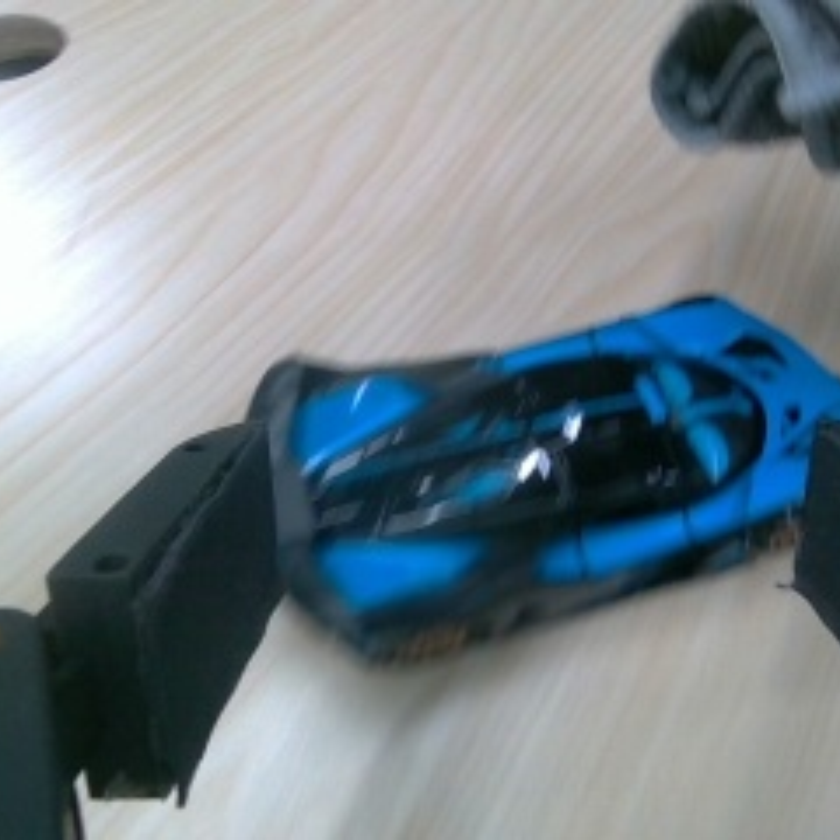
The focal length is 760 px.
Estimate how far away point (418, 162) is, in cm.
26.8
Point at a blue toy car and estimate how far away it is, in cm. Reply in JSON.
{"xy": [509, 484], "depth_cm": 16.2}
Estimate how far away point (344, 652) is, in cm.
16.9
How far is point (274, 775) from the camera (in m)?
0.154
